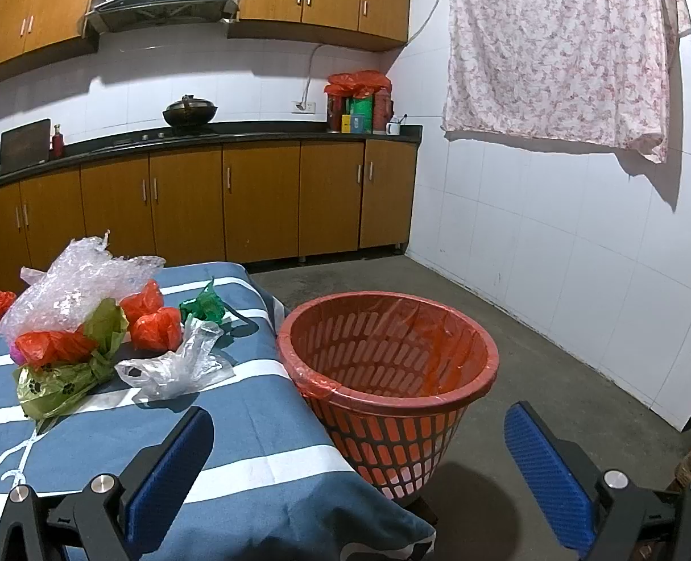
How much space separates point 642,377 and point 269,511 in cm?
138.9

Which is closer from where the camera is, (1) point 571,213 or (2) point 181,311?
(2) point 181,311

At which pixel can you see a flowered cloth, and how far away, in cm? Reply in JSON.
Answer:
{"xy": [560, 40], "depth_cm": 97.8}

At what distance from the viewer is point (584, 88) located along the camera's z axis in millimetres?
963

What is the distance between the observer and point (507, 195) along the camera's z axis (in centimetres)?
147.7

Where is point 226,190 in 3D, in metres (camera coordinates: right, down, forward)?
(-0.601, -0.461, 1.663)

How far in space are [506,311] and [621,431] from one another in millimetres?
858

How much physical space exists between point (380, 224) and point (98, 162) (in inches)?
64.48

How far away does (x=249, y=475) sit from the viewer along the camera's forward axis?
0.743 ft

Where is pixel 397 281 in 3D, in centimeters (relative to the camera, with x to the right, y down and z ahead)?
(27.9, 0.5, 188.7)

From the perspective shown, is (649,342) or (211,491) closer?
(211,491)

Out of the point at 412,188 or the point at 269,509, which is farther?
the point at 412,188

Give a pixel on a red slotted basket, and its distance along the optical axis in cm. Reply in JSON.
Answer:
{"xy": [389, 369], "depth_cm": 57.9}

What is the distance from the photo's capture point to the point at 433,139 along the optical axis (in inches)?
74.38

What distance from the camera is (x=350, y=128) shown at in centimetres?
204.3

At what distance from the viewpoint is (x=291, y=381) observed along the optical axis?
1.156 feet

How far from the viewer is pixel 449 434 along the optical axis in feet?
1.280

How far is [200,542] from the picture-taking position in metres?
0.174

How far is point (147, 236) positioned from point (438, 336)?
157.1 cm
